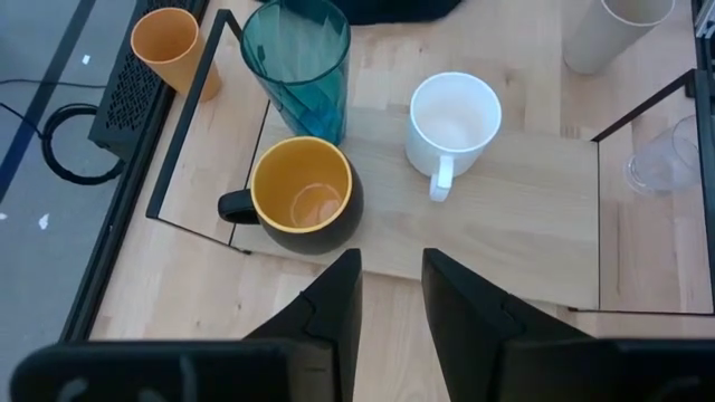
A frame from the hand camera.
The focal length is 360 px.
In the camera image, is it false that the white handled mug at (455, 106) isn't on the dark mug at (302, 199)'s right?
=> yes
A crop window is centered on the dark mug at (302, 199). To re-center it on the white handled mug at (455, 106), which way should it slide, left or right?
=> right
